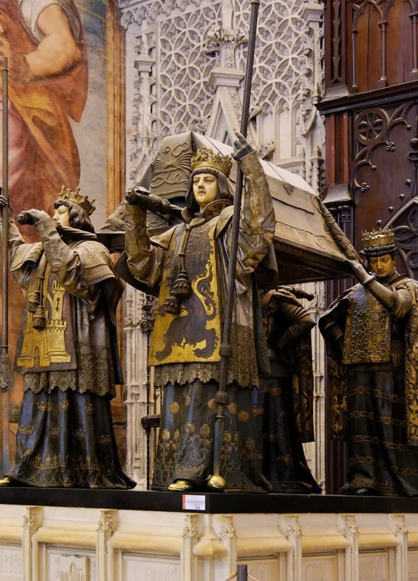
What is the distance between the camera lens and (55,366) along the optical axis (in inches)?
266

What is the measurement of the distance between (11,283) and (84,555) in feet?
22.6

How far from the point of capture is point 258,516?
559cm

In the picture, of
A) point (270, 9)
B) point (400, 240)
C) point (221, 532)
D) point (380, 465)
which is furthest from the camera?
point (270, 9)

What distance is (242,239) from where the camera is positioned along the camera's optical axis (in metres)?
6.05

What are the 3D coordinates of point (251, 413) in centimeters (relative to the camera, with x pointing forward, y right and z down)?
(621, 25, 74)

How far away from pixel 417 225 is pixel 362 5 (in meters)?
2.53

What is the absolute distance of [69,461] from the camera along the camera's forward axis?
22.1ft

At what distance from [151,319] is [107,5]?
510 cm

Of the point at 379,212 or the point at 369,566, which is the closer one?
the point at 369,566

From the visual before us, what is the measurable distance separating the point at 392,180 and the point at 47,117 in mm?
4686

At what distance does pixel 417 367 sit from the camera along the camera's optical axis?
752 centimetres

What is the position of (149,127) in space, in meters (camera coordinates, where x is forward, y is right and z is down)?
(13.51, -0.77, -2.12)

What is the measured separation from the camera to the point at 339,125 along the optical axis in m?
11.0

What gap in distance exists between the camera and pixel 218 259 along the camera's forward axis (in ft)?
20.2

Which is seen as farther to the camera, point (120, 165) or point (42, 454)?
point (120, 165)

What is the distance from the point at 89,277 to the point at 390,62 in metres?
5.41

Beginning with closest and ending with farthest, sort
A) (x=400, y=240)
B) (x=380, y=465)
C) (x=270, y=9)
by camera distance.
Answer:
1. (x=380, y=465)
2. (x=400, y=240)
3. (x=270, y=9)

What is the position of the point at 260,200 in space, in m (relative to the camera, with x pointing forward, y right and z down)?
(5.93, 0.29, -0.52)

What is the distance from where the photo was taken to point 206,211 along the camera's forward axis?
642 centimetres

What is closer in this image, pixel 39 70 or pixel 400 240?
pixel 400 240

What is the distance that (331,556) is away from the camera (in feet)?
20.0

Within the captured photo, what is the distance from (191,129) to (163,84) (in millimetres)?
810
